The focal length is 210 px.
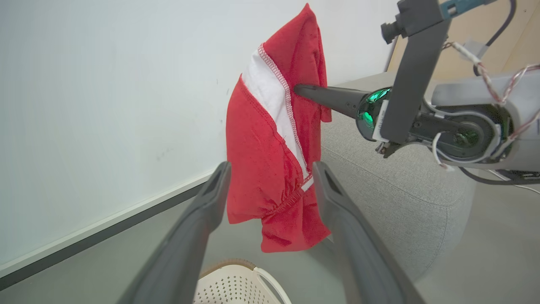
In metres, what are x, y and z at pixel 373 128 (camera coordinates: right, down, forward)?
(0.110, -0.036, 0.218)

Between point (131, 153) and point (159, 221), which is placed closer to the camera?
point (131, 153)

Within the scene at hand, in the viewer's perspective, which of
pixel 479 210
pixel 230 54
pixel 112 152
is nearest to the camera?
pixel 112 152

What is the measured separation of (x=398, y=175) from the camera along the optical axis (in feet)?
1.297

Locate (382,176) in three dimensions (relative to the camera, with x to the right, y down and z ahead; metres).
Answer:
(0.221, 0.029, 0.405)

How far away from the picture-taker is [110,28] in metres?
0.378

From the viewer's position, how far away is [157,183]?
0.614 metres

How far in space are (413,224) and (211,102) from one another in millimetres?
583

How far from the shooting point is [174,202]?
68.4cm

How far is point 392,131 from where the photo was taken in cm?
20.2

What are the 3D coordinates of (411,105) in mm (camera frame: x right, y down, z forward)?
(129, -52, 185)

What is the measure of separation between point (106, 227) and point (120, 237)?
50 mm

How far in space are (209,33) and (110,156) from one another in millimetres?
395

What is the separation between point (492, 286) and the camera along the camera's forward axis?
52.8 centimetres

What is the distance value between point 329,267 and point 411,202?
300 millimetres

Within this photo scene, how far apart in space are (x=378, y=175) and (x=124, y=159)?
0.602 m

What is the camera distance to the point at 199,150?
66.3 centimetres

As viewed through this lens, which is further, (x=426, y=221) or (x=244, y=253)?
(x=244, y=253)

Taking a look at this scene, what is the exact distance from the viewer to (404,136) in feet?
0.649

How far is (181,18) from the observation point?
45.2 cm

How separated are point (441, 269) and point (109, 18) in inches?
40.25

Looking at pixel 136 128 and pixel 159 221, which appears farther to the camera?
pixel 159 221

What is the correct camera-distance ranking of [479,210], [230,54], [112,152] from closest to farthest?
[112,152]
[230,54]
[479,210]
